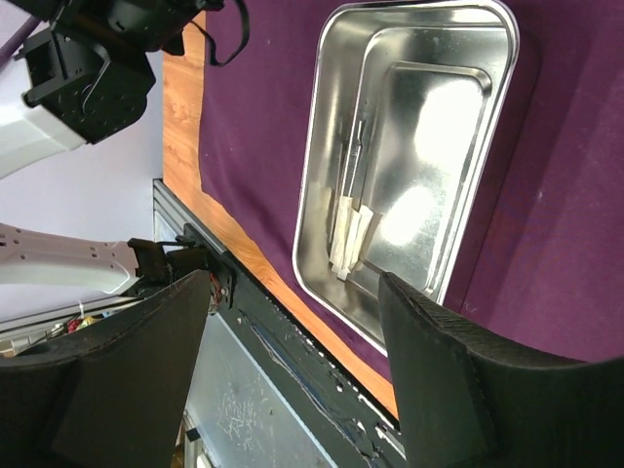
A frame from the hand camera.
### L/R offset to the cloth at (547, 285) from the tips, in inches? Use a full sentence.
The arm's lateral step to align the jaws with the cloth at (547, 285) is 6.0 in right.

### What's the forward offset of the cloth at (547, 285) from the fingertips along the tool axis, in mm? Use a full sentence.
The remaining forward travel before the fingers are even with the cloth at (547, 285) is 42 mm.

